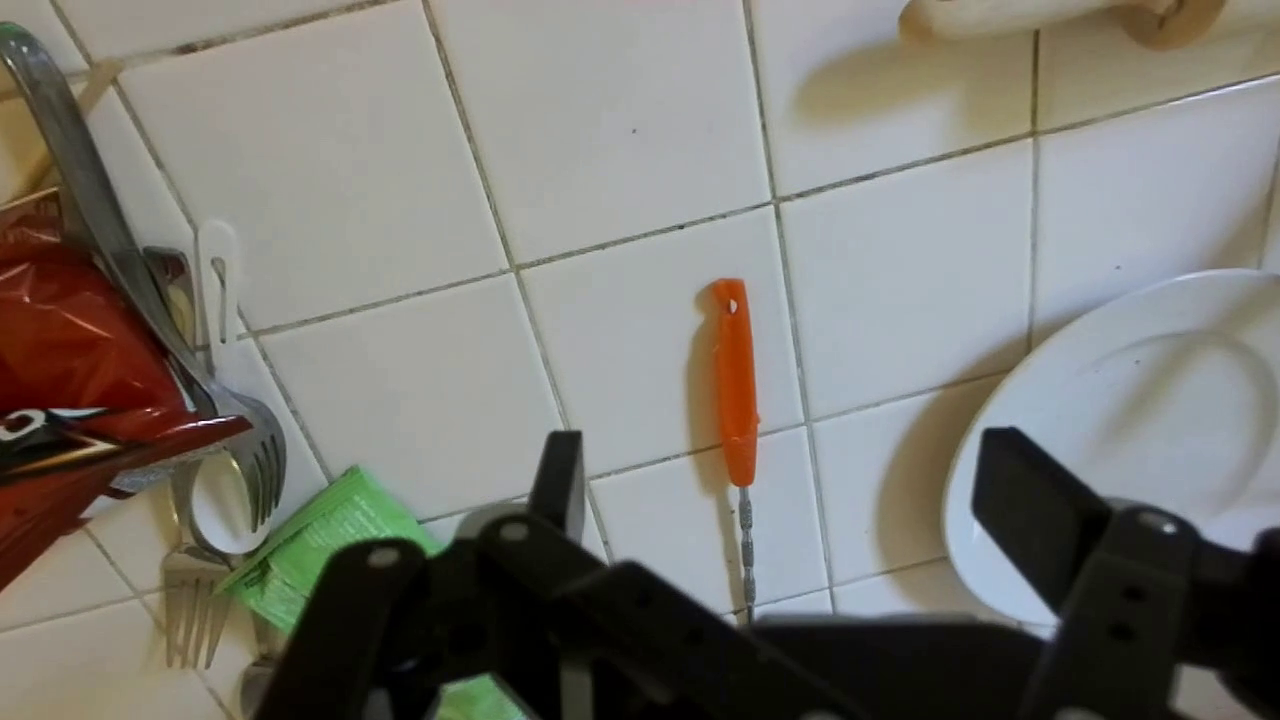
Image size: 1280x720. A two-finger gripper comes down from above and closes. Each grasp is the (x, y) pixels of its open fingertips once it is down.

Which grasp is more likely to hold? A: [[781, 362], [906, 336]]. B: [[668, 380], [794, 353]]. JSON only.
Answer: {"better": "B", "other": "misses"}

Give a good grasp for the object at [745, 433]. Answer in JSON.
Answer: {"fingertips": [[693, 420], [774, 409]]}

